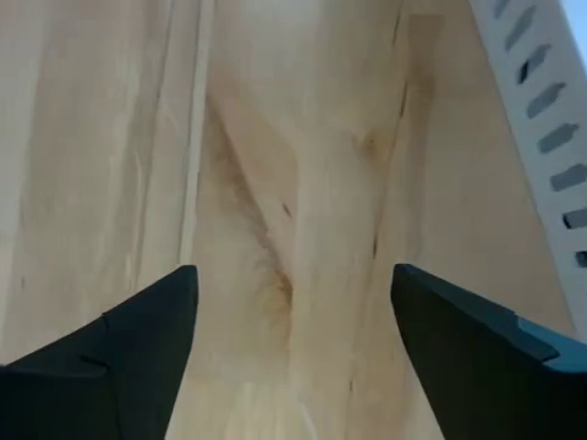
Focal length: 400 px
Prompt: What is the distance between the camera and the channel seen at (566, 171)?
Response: 14.7 cm.

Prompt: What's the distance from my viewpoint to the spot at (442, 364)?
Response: 8.5 cm.

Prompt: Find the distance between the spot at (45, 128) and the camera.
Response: 19.0 cm.

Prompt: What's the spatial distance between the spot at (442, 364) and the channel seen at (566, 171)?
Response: 10.3 cm.

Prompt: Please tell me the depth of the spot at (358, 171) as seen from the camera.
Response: 16.8 cm.

